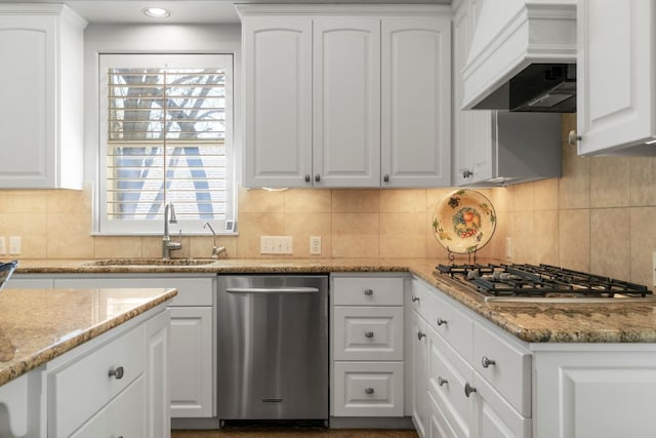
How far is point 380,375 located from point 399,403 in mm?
181

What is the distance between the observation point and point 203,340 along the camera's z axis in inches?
114

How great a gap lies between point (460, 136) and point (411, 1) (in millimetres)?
844

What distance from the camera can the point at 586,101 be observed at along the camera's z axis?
5.06 feet

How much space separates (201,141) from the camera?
139 inches

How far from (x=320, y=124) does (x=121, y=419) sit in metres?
2.05

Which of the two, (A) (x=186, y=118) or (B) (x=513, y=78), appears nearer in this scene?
(B) (x=513, y=78)

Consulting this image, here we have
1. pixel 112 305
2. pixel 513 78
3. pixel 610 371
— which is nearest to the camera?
pixel 610 371

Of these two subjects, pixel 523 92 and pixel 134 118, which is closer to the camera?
pixel 523 92

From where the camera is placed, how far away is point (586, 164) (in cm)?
224

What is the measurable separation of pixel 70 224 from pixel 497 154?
2.67 meters

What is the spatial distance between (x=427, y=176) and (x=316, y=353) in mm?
1194

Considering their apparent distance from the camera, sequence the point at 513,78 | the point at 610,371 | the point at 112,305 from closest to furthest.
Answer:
the point at 610,371, the point at 112,305, the point at 513,78

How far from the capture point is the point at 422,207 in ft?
11.4

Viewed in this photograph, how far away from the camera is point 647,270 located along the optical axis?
183 centimetres

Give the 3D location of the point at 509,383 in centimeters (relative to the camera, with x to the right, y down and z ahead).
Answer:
(46, 41, 135)

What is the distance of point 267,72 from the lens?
3.12 metres

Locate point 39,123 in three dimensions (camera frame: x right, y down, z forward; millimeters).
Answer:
(-1685, -557, 3148)

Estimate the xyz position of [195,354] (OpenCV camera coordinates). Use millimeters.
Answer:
(-716, 729, 2906)

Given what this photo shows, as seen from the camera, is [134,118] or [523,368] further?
[134,118]

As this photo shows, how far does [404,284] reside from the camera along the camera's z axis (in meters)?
2.93

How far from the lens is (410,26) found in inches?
124

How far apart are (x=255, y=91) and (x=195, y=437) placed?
6.37 ft
